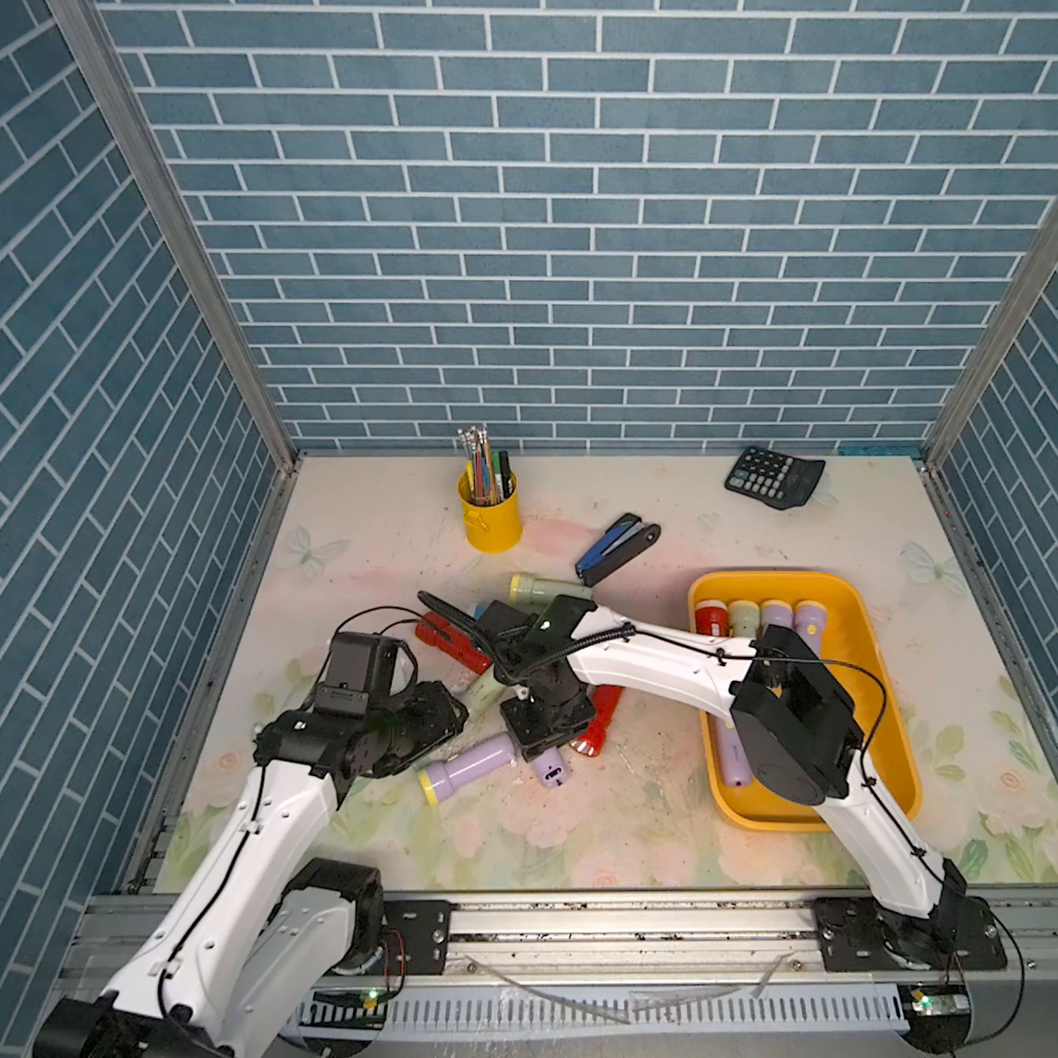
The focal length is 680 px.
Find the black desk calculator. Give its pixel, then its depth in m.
(779, 481), 1.175 m
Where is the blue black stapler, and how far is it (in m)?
(630, 534), 1.093 m
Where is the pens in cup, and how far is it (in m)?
(489, 479), 1.054 m
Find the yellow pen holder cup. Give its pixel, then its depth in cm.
(492, 529), 105.3 cm
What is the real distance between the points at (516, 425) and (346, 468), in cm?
32.3
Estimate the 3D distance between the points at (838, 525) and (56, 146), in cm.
116.5
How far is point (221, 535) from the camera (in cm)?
107.4
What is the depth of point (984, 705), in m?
0.938
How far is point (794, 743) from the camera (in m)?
0.540
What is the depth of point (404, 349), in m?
1.114
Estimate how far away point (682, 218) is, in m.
0.948
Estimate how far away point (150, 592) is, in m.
0.892
